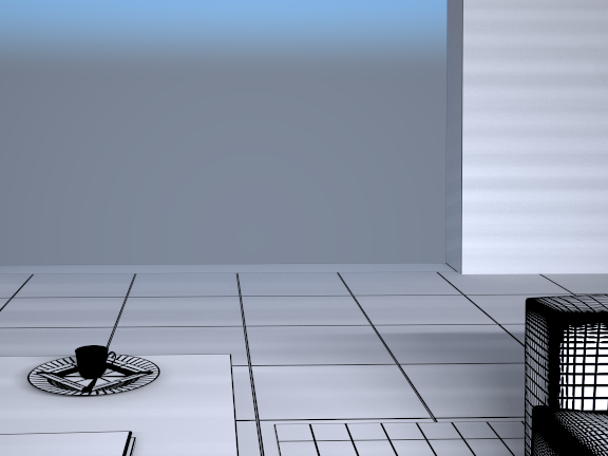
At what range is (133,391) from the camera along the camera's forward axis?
92.7 inches

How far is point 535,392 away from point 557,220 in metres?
3.22

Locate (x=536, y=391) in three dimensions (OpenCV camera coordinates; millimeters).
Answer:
(628, 433, 2663)

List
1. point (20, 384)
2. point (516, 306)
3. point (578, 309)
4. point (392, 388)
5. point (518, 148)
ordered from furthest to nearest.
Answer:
point (518, 148) → point (516, 306) → point (392, 388) → point (578, 309) → point (20, 384)

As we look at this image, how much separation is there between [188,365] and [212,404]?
31 centimetres

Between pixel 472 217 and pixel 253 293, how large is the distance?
1.45 m

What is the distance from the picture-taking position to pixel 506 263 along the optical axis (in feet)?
18.8

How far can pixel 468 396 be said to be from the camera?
141 inches

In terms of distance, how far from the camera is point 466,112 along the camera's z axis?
18.3ft

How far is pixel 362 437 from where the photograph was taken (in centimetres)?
315

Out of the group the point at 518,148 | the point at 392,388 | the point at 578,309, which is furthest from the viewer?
the point at 518,148

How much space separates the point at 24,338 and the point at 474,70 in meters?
2.99

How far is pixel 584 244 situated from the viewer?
18.9ft

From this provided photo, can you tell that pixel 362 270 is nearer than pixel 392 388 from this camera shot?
No

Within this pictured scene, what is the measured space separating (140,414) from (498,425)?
4.94 ft

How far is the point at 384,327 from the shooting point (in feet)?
14.7

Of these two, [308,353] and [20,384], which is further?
[308,353]

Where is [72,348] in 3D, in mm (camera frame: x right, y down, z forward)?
(-994, 512, 4060)

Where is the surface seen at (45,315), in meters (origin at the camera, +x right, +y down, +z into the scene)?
(-1.26, 0.42, 4.61)

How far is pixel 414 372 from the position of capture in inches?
151

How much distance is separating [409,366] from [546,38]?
101 inches

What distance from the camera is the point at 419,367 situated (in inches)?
154
